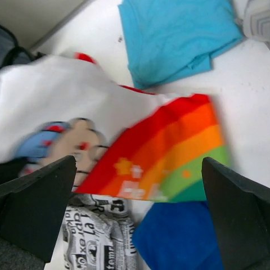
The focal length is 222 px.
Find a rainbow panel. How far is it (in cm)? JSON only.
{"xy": [169, 152], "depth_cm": 36.9}
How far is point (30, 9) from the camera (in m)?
0.585
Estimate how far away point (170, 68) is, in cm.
42.5
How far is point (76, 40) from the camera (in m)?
0.595
